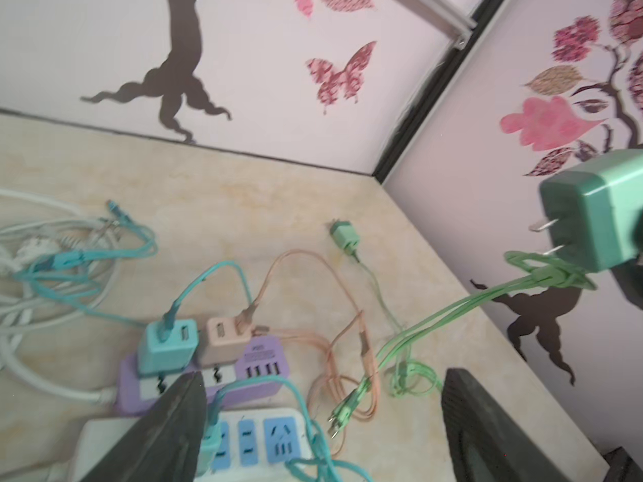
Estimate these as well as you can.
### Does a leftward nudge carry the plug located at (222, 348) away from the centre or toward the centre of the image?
away from the centre

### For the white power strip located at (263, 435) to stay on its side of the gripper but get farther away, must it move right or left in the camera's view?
left

